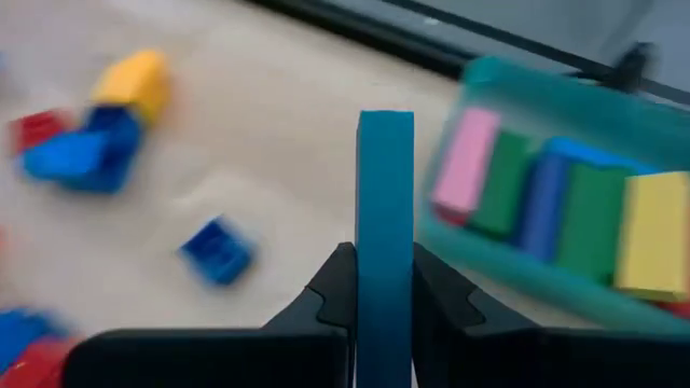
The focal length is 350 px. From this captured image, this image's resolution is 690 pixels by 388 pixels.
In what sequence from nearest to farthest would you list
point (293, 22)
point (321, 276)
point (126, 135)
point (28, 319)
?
point (321, 276)
point (28, 319)
point (126, 135)
point (293, 22)

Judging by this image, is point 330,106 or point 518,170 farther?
point 330,106

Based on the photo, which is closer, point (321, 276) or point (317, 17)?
point (321, 276)

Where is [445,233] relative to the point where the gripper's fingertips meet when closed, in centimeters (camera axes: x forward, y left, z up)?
(7.5, -4.2, -0.1)

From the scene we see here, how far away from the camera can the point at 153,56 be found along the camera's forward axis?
0.279m

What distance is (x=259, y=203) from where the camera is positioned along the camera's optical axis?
0.831 feet

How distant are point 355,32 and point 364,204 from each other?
0.265 metres

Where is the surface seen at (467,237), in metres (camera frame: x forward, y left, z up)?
(0.180, -0.062, -0.022)

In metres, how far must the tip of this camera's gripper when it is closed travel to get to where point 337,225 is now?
0.138

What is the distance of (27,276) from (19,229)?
38 mm

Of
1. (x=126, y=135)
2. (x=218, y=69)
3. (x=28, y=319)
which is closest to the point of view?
(x=28, y=319)

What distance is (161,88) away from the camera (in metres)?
0.287

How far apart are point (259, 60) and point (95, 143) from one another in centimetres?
14.6

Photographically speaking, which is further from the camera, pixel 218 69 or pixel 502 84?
pixel 218 69

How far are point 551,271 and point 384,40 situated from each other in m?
0.225

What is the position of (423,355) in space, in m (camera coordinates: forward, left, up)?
(0.080, -0.018, -0.037)

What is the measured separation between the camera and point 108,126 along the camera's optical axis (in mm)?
255

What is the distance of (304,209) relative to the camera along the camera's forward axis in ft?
0.824

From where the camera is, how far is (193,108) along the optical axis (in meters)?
0.289

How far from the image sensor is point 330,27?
0.316m

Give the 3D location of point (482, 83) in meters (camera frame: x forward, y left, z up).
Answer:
(0.234, -0.091, 0.075)

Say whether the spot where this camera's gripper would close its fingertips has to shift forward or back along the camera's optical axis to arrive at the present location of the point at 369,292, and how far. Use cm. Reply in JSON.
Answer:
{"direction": "back", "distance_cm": 2.5}

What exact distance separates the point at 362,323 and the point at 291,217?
0.172m

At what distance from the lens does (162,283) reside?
23.0cm

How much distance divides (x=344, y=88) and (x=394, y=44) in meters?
0.058

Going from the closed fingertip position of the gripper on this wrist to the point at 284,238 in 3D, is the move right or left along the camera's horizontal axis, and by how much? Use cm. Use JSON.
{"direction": "left", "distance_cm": 5.4}

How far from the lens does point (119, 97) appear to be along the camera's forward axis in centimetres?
25.5
